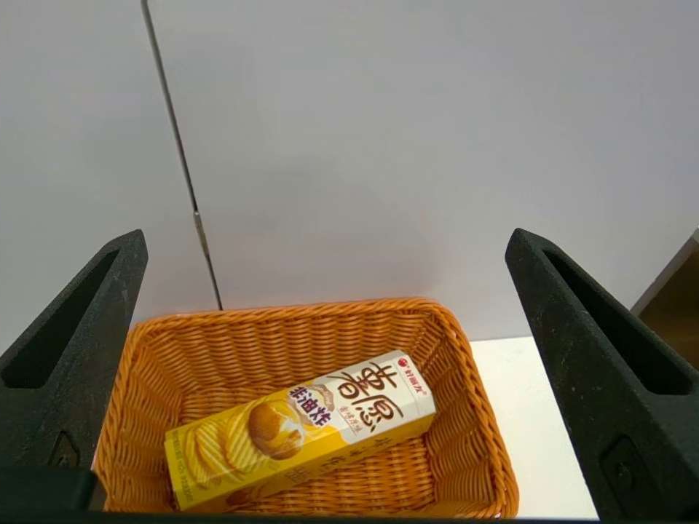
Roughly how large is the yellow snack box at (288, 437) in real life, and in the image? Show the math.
True size ≈ 21.4 cm
Edge pixels: (171, 480), (428, 387)
Size in the image = √((428 − 171)² + (480 − 387)²) = 273 px
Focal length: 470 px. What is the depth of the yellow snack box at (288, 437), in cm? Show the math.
Distance = focal length × true size ÷ size in the image = 470 × 21.4 ÷ 273 = 36.8 cm
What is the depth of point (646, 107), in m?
0.318
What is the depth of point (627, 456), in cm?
7.2
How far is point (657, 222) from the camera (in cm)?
40.3
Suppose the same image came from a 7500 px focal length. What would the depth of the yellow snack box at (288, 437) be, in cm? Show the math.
Distance = focal length × true size ÷ size in the image = 7500 × 21.4 ÷ 273 = 587.9 cm
